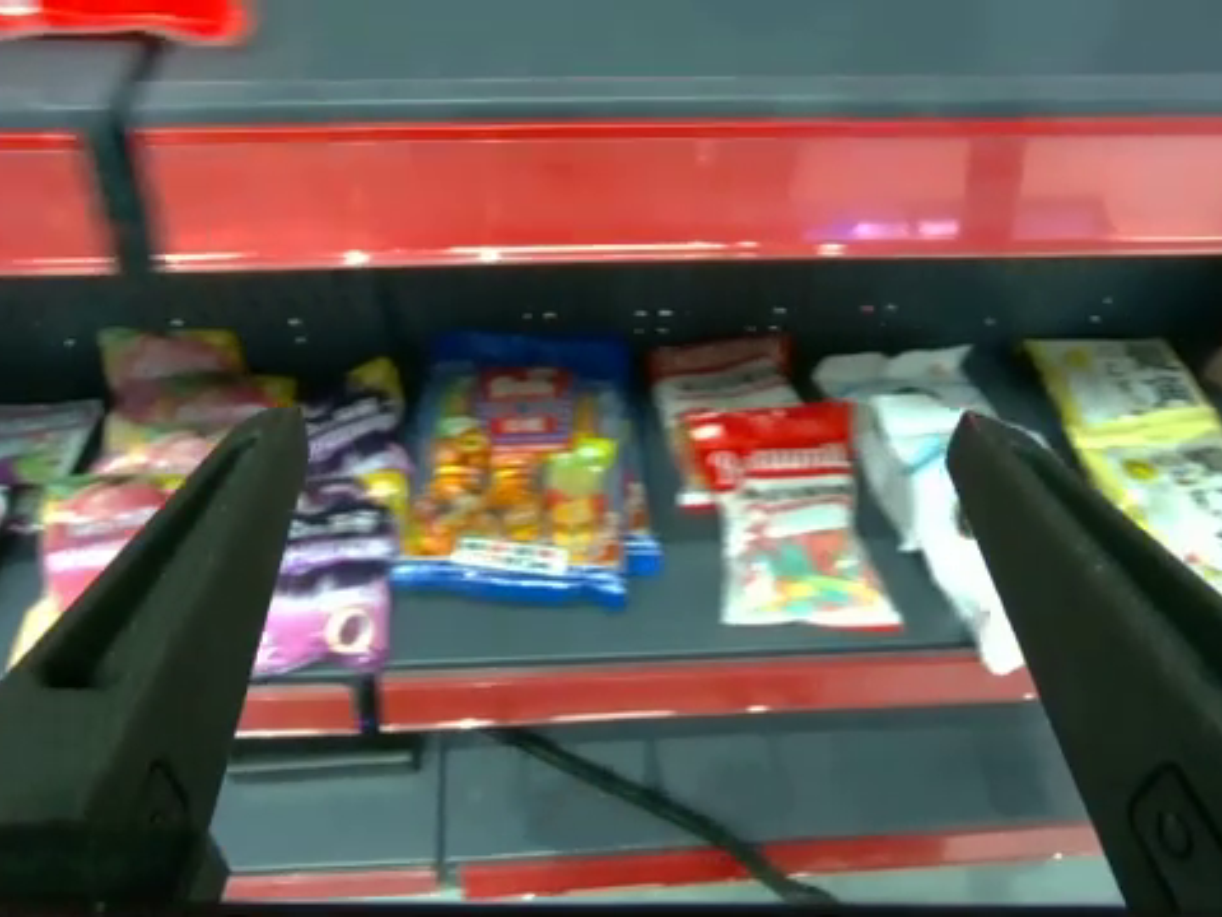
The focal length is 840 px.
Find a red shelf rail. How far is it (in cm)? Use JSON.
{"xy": [360, 194], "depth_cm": 24.1}
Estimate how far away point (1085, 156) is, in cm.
24.4
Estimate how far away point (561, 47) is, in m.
0.26
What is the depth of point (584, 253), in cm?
25.2
